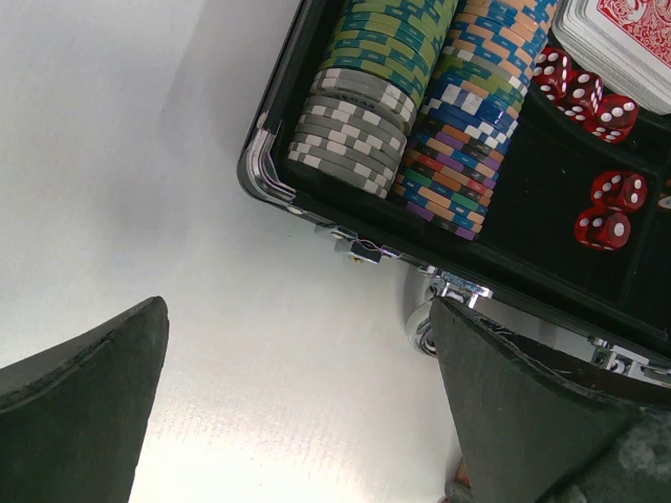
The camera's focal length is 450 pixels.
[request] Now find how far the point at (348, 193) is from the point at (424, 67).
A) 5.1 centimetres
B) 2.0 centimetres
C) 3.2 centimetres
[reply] A
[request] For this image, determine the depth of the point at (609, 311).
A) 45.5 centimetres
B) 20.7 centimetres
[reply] B
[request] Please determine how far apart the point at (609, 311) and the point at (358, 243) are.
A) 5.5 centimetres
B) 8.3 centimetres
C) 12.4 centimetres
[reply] C
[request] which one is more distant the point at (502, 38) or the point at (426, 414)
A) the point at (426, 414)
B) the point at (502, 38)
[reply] A
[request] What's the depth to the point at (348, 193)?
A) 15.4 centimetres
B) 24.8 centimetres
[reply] A
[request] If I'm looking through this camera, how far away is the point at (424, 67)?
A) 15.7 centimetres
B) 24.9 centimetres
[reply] A
